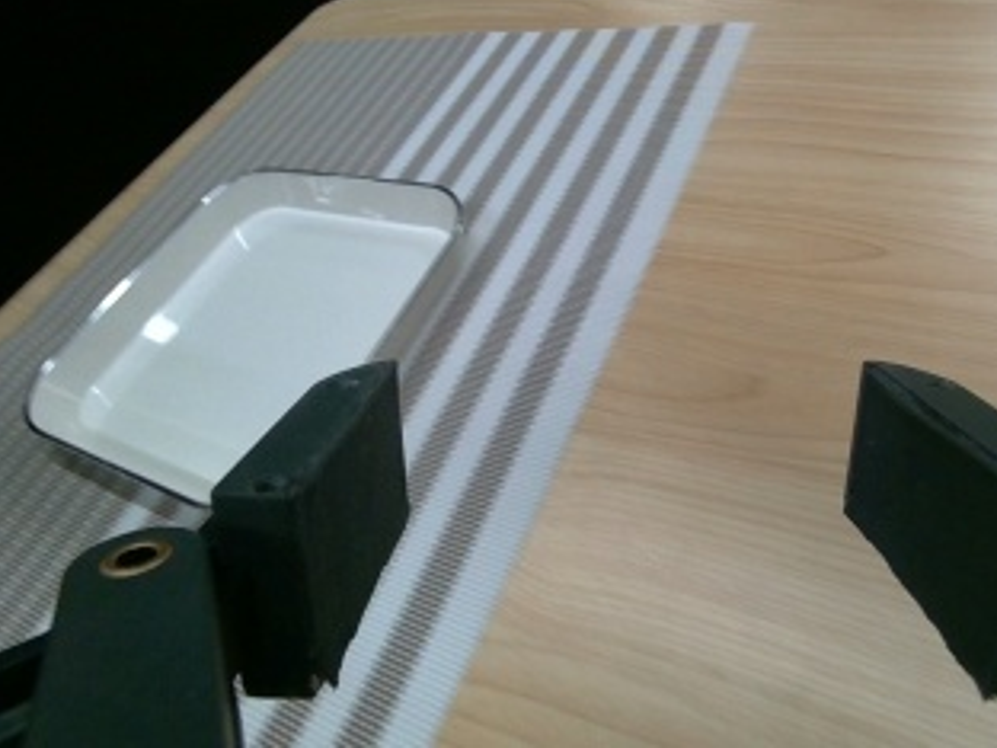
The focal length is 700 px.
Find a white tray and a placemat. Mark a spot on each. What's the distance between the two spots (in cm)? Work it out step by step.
White tray: pixel (285, 292), depth ≈ 30.0 cm
Placemat: pixel (551, 119), depth ≈ 32.6 cm
Gap in the image plane ≈ 14.1 cm
Depth gap = 32.6 - 30.0 = 2.6 cm
Straight-line distance = sqrt(gap in the image plane^2 + depth gap^2) = sqrt(14.1^2 + 2.6^2) = 14.3 cm
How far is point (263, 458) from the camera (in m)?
0.07
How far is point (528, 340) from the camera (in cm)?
24.7
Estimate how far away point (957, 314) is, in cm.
20.9
